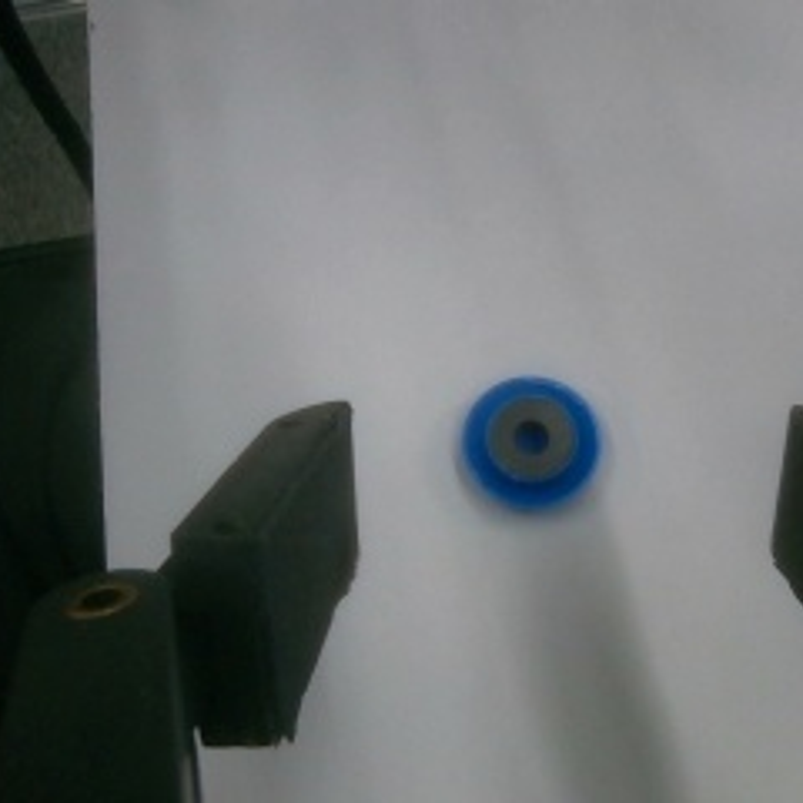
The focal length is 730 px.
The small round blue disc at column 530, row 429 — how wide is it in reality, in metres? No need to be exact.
It measures about 0.03 m.

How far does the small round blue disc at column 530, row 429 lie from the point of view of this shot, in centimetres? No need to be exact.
The small round blue disc at column 530, row 429 sits about 16 cm away.

